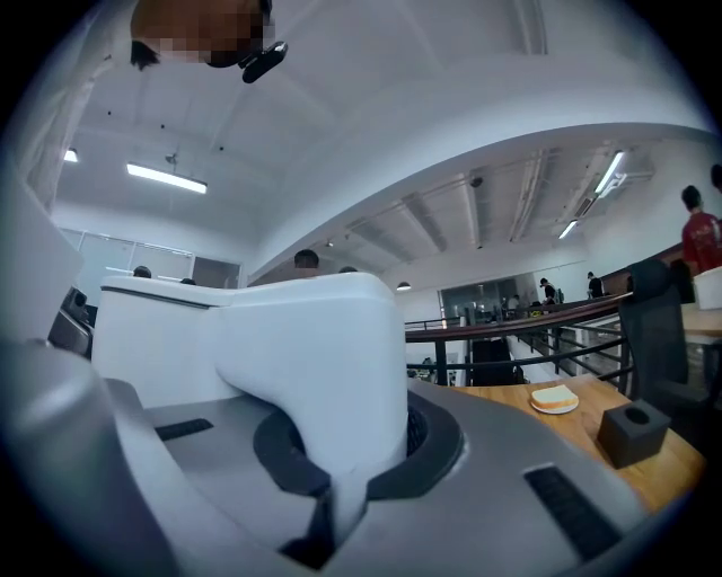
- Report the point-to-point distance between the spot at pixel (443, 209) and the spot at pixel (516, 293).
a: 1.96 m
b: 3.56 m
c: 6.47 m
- b
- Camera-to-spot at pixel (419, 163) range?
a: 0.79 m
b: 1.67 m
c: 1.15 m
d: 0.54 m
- c
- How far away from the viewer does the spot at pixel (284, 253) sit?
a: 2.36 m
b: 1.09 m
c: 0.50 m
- a
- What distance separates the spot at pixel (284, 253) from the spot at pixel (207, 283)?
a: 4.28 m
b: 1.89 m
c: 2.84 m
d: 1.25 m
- b
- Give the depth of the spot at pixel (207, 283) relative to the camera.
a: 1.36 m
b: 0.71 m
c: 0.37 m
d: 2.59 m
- d
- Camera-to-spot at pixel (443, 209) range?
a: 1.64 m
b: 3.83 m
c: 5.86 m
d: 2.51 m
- b
